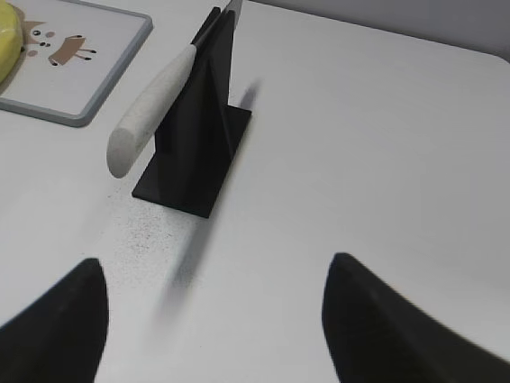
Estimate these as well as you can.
**If you swept your gaze across the photo from one side edge to the other, which edge, left or right, should you start from to reach the pale speckled handle as early as possible?**
Left

**If one arm comes in from the left edge of the photo and another from the right, which arm is nearer to the pale speckled handle, right or left?**
Left

